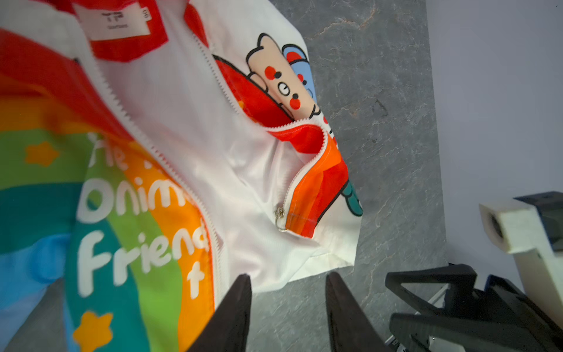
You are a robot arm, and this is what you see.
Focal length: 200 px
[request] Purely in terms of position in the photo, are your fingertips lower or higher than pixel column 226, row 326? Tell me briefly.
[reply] In the photo, the fingertips appear higher than pixel column 226, row 326.
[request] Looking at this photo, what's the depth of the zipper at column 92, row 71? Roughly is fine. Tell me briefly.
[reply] Close to 0.12 m.
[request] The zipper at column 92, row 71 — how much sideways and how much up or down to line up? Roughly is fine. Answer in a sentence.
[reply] Translate 0.11 m left and 0.09 m up.
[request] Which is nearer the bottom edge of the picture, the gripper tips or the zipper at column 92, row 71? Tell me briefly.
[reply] The gripper tips are closer to the bottom edge than the zipper at column 92, row 71.
